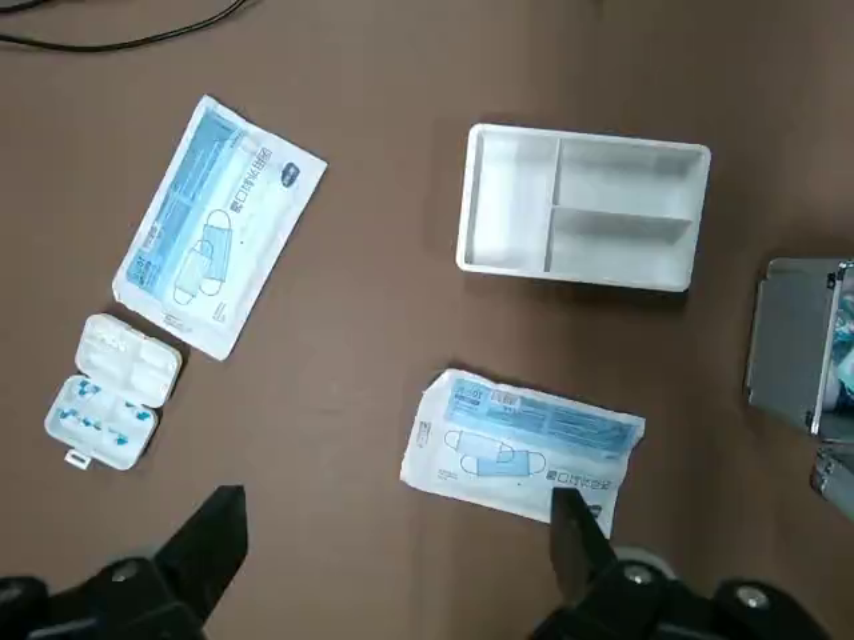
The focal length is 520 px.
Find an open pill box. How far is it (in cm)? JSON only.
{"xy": [100, 424], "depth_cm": 59.0}
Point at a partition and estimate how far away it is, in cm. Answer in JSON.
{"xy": [581, 206], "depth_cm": 54.2}
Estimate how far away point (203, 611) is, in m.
0.116
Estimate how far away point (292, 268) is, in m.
0.565
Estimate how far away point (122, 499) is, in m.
0.609
